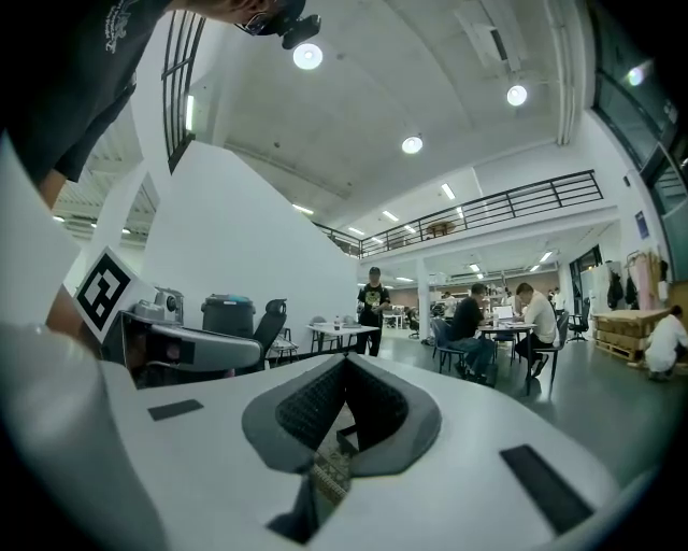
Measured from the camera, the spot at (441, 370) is 6.1 ft away.
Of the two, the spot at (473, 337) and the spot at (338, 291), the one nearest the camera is the spot at (473, 337).
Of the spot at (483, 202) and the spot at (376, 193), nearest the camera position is the spot at (483, 202).
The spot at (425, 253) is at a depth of 13.8 ft.
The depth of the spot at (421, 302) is 13.2 ft.
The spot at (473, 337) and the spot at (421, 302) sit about 7.7 ft from each other.
